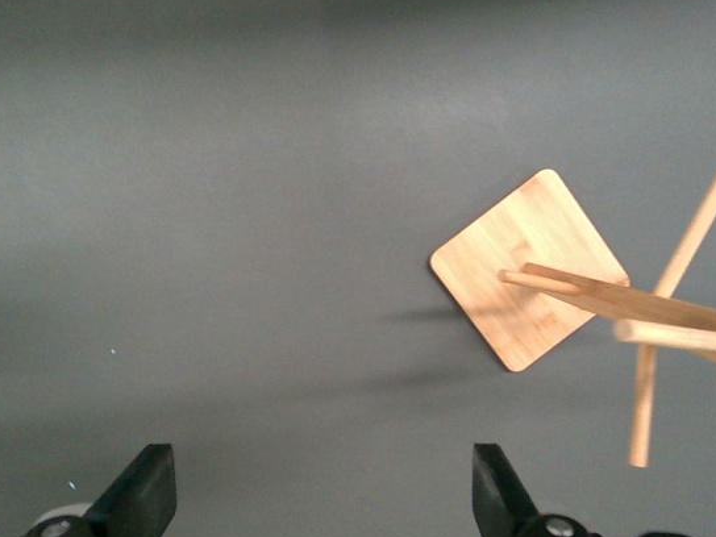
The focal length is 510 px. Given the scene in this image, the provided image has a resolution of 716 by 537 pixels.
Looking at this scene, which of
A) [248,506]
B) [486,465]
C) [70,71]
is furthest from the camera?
[248,506]

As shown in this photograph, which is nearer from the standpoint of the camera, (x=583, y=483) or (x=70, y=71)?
(x=70, y=71)

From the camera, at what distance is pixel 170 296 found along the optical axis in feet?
1.742

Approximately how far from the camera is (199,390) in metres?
0.542

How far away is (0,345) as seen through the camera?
527mm

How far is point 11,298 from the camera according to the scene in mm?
523

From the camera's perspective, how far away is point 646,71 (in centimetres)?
53.3

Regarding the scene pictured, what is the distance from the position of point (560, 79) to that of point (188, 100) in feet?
1.243

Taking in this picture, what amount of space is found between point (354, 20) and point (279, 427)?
43.1cm

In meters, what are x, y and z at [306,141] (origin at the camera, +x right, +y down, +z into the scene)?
(-0.053, -0.129, 0.523)

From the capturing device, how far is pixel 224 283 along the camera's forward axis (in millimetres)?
532

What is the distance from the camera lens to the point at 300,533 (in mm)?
563

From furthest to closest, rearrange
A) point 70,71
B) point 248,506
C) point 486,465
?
point 248,506 > point 70,71 > point 486,465

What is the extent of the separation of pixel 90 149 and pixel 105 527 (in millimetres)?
490

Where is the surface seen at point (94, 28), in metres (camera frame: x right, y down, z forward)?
(-0.262, -0.239, 0.502)

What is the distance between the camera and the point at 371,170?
528 mm

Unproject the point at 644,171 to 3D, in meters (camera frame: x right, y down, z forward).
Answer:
(0.302, -0.102, 0.543)

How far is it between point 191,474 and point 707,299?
599mm

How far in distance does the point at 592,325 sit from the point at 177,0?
0.547 m

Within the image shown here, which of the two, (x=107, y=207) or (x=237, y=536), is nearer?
(x=107, y=207)

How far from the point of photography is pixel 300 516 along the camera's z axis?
56.1 cm

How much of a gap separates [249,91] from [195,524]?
473 mm

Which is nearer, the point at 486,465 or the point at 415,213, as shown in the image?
the point at 486,465
